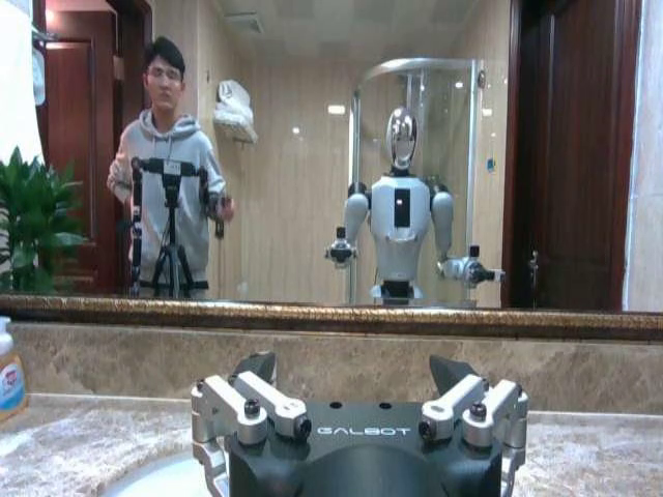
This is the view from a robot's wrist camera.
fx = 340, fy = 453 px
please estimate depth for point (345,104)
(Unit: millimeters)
2810

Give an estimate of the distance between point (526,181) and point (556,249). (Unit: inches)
13.2

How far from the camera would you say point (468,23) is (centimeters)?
242.3

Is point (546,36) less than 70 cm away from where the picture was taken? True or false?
False

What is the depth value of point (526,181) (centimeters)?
175.5

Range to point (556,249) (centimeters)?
155.1

